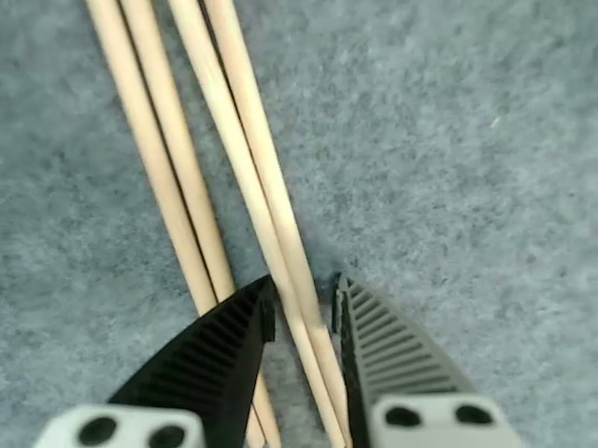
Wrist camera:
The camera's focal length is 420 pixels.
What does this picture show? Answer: A gripper with ridged fingers is positioned over pale, thin sticks lying in pairs on a mottled grey surface.
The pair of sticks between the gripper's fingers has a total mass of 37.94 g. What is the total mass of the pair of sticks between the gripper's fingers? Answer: Their total mass is 37.94 g.
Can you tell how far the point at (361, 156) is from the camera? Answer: The point at (361, 156) sits about 0.124m away.
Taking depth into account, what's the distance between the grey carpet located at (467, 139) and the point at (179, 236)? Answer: Close to 0.090m.
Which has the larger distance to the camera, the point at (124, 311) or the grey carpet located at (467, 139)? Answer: The point at (124, 311), it's more distant.
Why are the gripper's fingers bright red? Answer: They aren't red; they're black.
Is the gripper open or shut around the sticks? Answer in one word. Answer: Open
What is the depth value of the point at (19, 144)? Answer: Approximately 0.118m.
